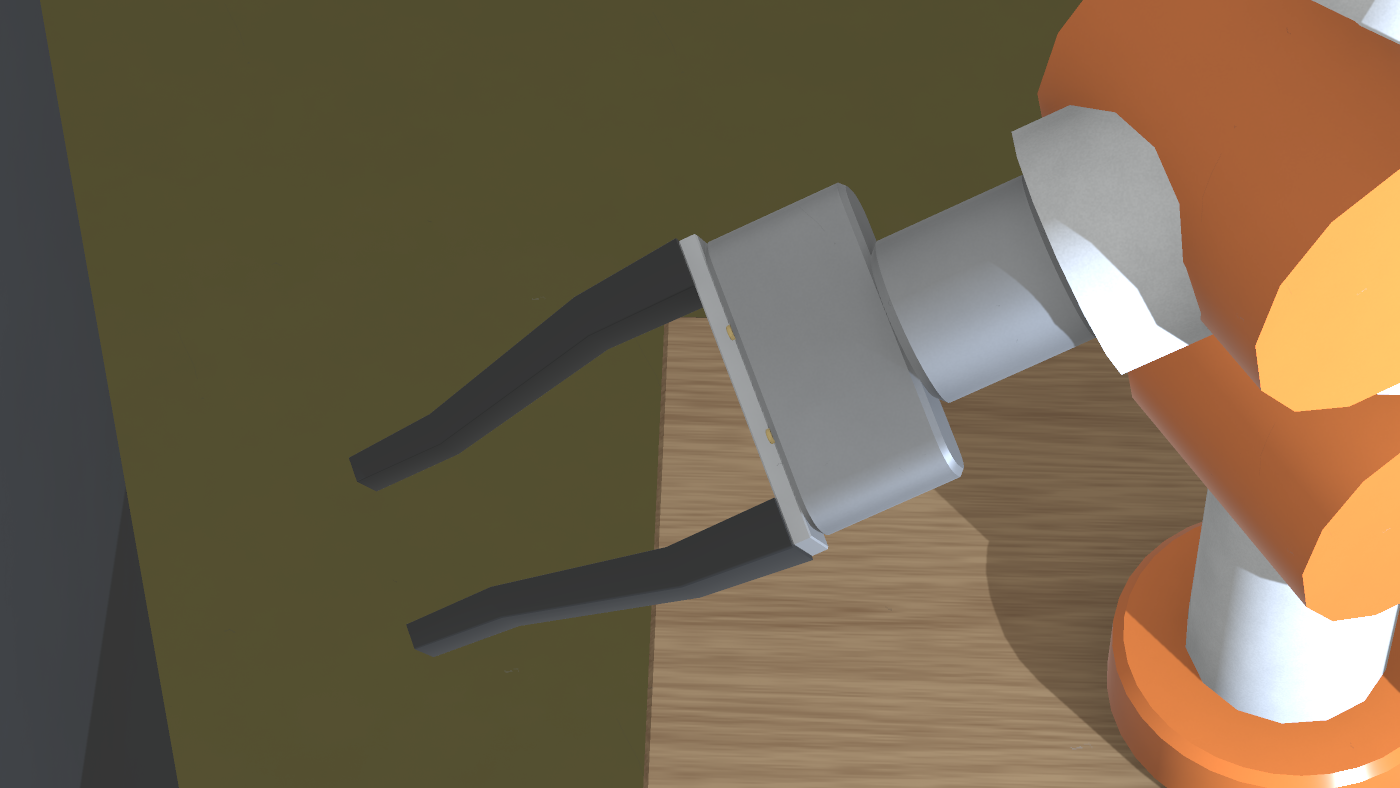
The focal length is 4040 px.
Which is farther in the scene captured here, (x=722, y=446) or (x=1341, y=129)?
(x=722, y=446)

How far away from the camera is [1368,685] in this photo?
153.3 cm

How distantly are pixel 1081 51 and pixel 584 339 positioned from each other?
0.565ft

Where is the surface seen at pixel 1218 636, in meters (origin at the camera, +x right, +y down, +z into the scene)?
(0.195, 0.091, 1.518)

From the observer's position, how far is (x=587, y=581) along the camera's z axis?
118.5 cm

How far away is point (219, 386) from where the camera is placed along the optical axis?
257.1 centimetres

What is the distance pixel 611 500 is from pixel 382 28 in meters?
0.441

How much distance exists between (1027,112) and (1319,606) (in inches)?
52.06

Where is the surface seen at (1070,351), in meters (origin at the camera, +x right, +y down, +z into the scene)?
(0.155, -0.018, 1.696)

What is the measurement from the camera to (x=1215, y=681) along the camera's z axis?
153.8 centimetres

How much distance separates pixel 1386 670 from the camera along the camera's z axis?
154.9 cm

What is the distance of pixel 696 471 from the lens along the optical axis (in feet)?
5.431

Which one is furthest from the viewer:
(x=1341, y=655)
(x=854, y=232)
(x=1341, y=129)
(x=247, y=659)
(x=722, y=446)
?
(x=247, y=659)

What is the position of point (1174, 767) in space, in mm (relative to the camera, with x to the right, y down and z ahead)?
(181, 142, 1539)

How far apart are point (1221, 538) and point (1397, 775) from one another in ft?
0.421

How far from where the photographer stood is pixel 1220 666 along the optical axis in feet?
5.017

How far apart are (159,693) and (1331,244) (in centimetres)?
97.2

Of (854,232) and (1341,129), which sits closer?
(1341,129)

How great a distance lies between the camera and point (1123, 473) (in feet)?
5.430

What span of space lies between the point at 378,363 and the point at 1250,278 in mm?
1520

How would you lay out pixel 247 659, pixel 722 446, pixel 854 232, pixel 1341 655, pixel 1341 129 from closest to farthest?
1. pixel 1341 129
2. pixel 854 232
3. pixel 1341 655
4. pixel 722 446
5. pixel 247 659

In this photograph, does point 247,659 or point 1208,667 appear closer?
point 1208,667

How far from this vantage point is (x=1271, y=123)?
1.105 metres
